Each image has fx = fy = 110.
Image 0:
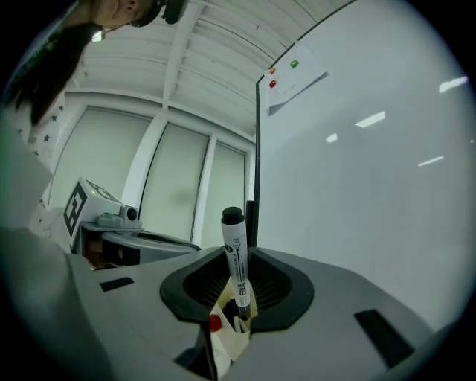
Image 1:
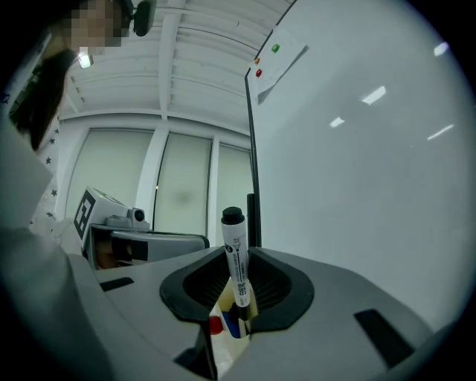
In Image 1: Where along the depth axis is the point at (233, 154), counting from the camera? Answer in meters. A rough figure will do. Approx. 2.0 meters
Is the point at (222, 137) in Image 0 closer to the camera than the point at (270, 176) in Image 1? No
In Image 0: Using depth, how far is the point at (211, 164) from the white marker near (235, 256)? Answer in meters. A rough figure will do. Approx. 1.7 meters
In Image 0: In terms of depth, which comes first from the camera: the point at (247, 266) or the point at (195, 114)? The point at (247, 266)
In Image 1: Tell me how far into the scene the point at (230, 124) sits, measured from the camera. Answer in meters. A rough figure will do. Approx. 1.7 meters
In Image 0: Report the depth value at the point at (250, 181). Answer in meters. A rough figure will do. Approx. 2.0 meters
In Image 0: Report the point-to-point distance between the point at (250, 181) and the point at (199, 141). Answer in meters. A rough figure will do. Approx. 1.1 meters
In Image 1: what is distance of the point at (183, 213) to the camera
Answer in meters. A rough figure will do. Approx. 1.5 meters
